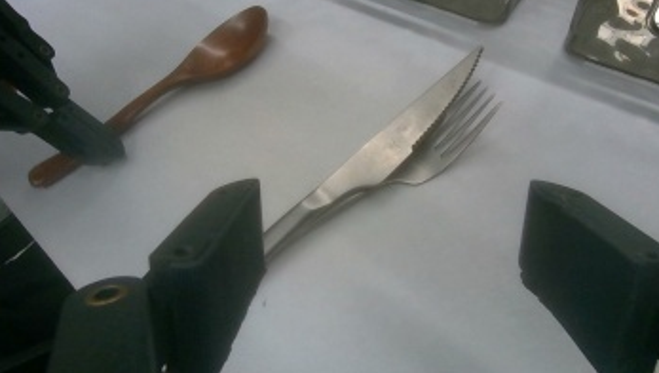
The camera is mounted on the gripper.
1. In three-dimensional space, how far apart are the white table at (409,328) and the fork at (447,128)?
Just about 10.5 cm.
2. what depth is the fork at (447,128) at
Its depth is about 21.9 cm.
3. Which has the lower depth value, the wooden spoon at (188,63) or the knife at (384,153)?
The knife is nearer.
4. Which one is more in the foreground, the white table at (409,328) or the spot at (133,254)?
That would be the white table at (409,328).
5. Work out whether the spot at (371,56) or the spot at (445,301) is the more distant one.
The spot at (371,56) is deeper.
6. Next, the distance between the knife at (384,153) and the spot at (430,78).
Just about 6.5 cm.
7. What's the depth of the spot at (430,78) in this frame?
Somewhere near 23.9 cm.
